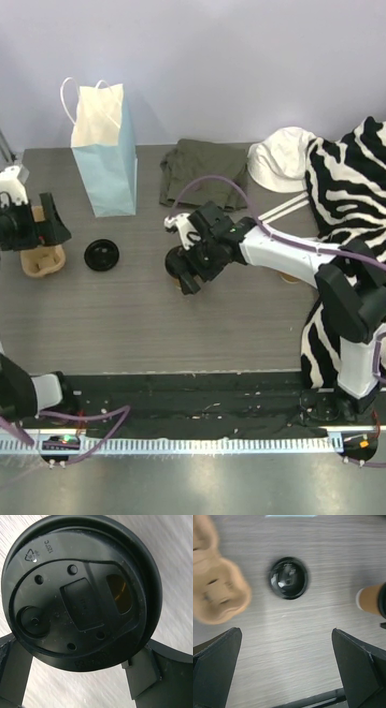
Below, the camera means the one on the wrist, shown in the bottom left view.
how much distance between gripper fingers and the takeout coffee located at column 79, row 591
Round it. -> ~8cm.
